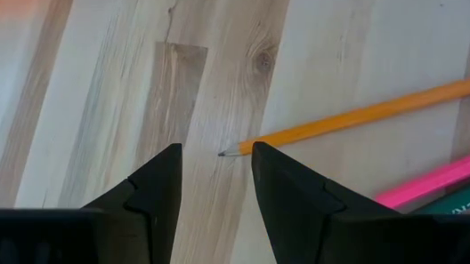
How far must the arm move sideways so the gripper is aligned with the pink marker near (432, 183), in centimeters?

right by 10.0cm

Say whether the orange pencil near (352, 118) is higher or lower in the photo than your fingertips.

higher

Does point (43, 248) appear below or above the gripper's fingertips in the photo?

below

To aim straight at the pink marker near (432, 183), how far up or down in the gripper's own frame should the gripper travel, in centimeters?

down by 2.2cm

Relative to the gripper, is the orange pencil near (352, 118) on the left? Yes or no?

no

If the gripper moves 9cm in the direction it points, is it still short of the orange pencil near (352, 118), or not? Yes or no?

no

